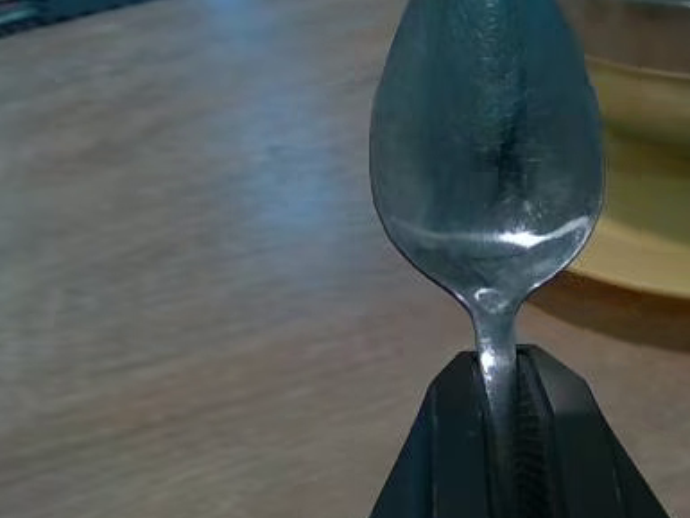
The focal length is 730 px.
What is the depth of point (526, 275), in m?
0.12
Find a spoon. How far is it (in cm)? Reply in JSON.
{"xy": [486, 147], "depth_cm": 12.6}
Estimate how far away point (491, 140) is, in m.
0.13
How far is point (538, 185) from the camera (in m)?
0.12
